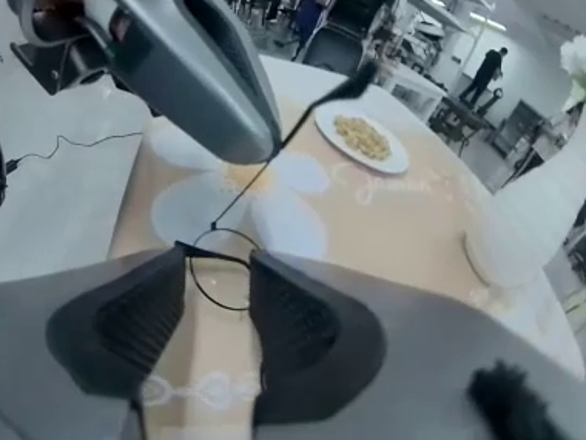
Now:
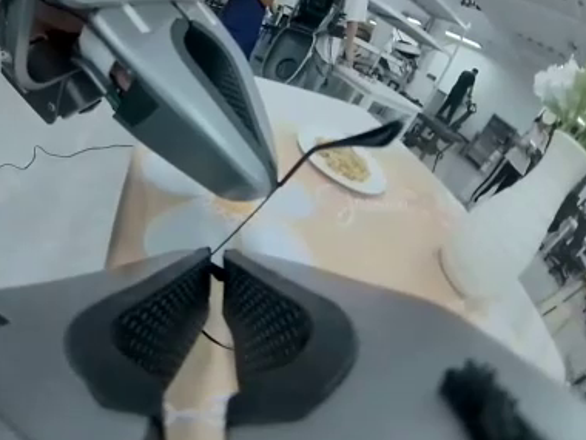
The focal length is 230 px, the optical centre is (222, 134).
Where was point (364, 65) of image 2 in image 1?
[387, 47]
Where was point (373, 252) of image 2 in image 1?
[394, 233]
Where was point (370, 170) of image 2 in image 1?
[391, 149]
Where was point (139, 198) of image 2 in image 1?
[148, 172]
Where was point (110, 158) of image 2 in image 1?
[130, 144]
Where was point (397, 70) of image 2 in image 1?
[420, 52]
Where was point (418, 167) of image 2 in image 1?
[442, 149]
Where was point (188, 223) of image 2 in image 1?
[200, 200]
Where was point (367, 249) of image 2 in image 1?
[387, 229]
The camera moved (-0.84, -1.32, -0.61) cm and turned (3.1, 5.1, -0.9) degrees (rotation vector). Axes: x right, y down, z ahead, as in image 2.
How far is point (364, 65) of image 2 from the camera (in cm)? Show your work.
Match in image 1: (387, 47)
Lens distortion: too large to triangulate
Depth ≈ 166.8 cm
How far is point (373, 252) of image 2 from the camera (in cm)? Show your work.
Match in image 1: (394, 233)
Lens distortion: too large to triangulate
Depth ≈ 19.9 cm
